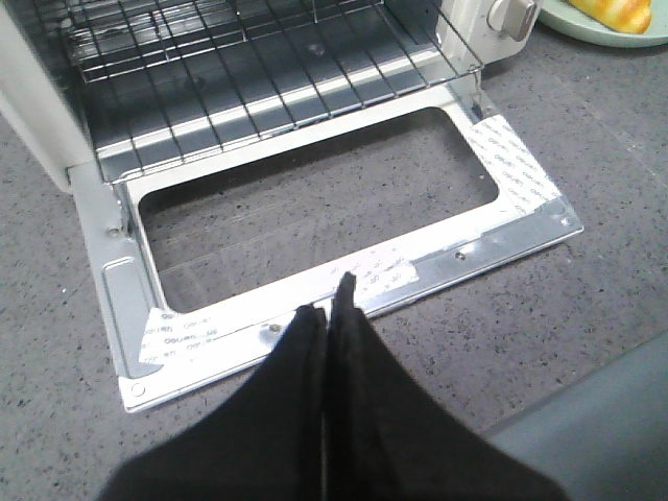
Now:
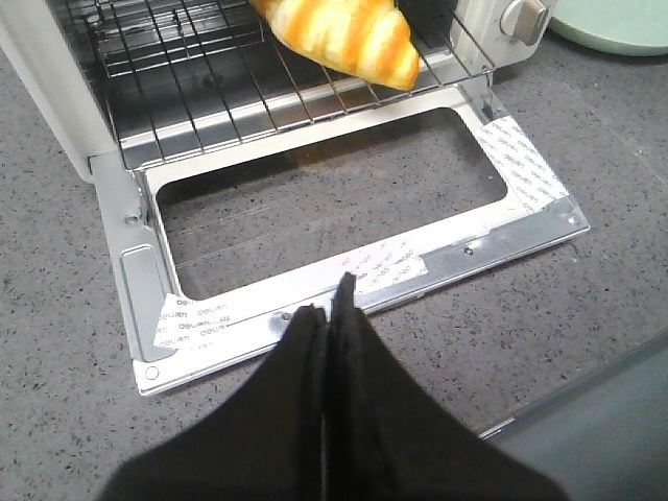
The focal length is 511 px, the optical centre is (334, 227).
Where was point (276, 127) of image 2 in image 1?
[258, 132]
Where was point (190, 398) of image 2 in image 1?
[179, 411]
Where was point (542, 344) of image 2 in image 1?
[536, 348]
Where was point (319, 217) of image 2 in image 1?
[308, 222]
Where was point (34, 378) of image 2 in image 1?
[19, 394]
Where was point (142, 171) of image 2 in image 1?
[122, 183]
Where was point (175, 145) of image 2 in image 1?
[155, 154]
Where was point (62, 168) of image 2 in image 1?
[41, 177]
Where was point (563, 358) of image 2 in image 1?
[558, 362]
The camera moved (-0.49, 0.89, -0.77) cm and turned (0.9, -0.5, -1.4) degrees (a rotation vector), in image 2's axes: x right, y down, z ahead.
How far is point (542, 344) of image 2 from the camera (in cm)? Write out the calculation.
Same point in image 1: (536, 348)
Lens distortion: small
Corrected for the turn = (536, 348) rotated by (-0.9, 0.5, 1.4) degrees = (539, 362)
Disparity in y = 362 − 344 = 18 px
Pixels from centre = 362 − 227 = 135 px
Depth = (focal length × move down − pixels from centre × move ahead) / disparity = (511 × 0.89 − 135 × (-0.77)) / 18 = (454.79 − (-103.95)) / 18 = 558.74 / 18 = 31.0 cm
